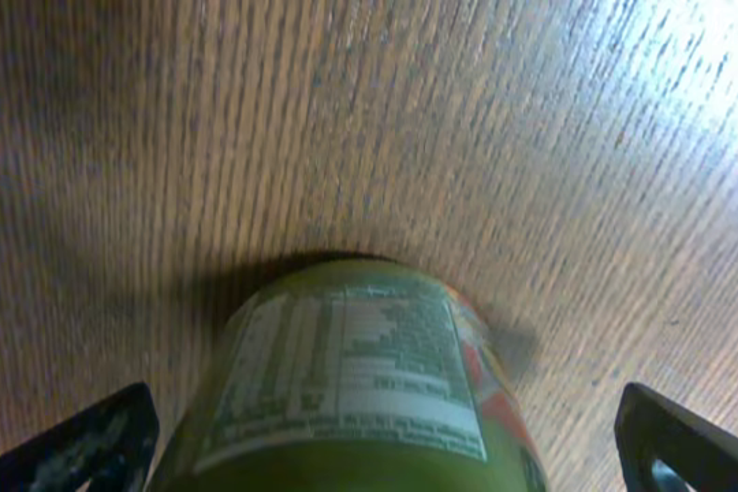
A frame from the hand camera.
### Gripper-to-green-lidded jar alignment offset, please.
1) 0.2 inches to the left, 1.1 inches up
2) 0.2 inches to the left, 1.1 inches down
1

